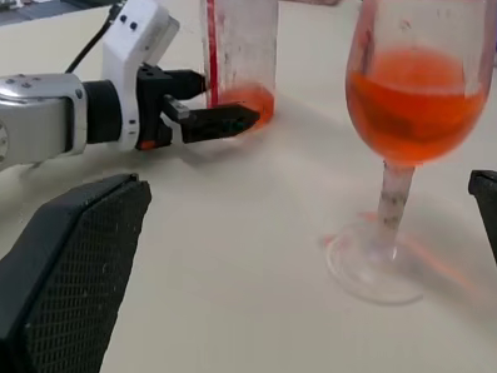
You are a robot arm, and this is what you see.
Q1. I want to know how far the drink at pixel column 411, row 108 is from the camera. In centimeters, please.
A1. 22.2

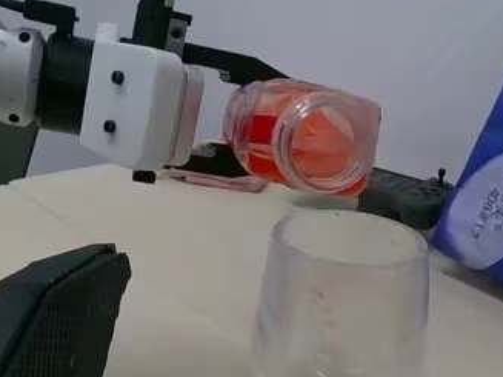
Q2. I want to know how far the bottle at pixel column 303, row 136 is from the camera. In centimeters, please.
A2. 24.2

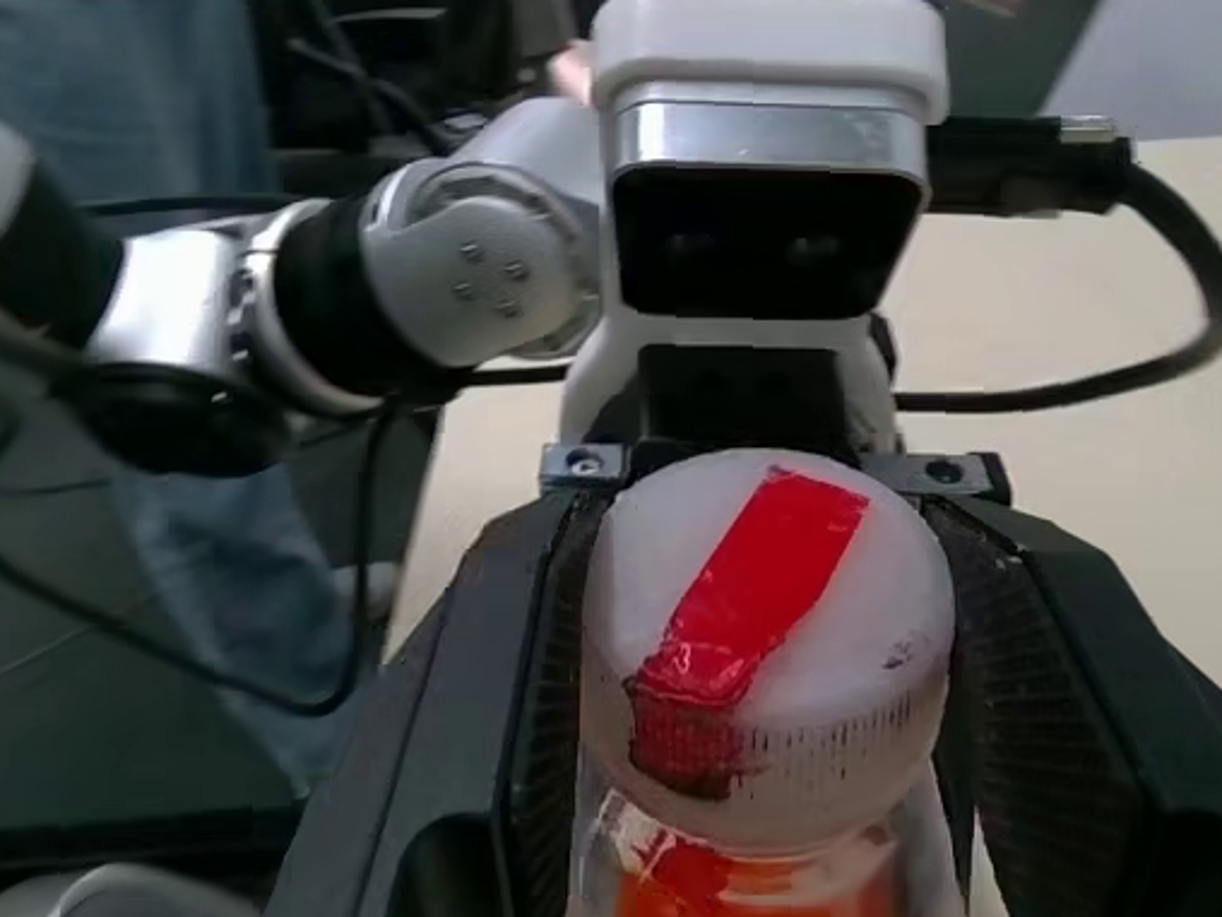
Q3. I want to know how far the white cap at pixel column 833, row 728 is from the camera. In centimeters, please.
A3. 8.3

